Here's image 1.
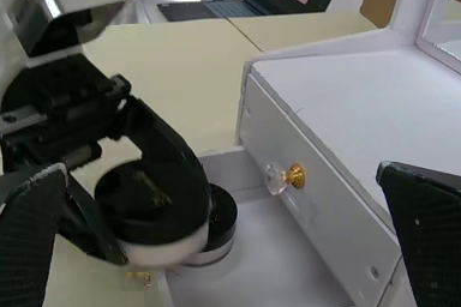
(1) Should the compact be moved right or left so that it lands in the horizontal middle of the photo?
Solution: Right
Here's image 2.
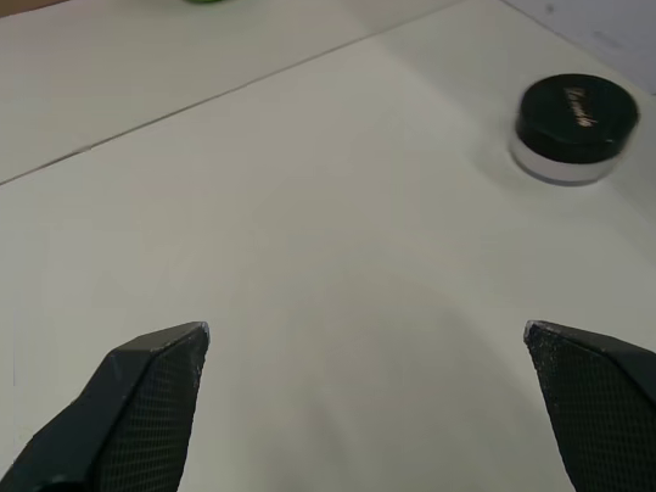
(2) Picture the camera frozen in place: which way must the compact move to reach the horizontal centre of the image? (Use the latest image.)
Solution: Left
